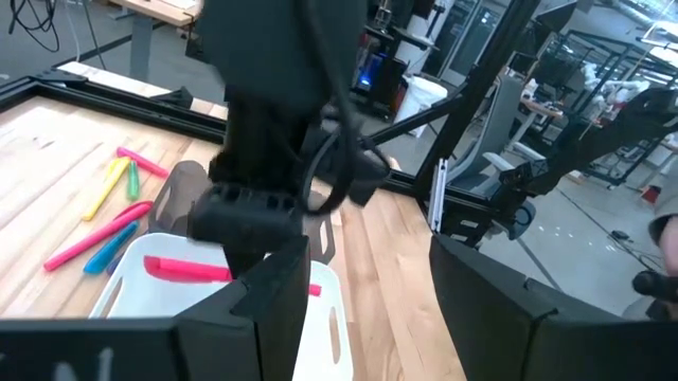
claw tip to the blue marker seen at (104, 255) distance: 36.6cm
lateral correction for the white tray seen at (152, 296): left
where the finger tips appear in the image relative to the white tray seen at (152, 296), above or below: above
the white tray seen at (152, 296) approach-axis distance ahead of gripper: 18.2cm
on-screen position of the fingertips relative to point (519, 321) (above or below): above
